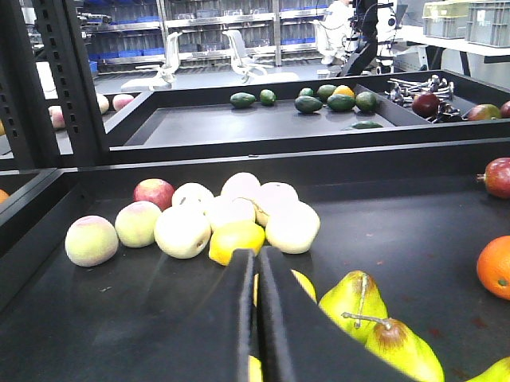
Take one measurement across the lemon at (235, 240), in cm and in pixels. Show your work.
Real size ≈ 8.6 cm
Endpoints: (210, 250), (263, 230)
Size in pixels = √((263 − 210)² + (250 − 230)²) = 57 px
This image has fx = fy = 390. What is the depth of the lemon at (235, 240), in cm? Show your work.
Distance = focal length × real size / size in pixels = 390 × 8.6 / 57 = 58.8 cm
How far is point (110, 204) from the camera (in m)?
0.833
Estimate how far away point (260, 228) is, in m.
0.611
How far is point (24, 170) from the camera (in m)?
0.863
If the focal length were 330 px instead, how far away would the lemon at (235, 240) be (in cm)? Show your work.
Distance = focal length × real size / size in pixels = 330 × 8.6 / 57 = 49.8 cm
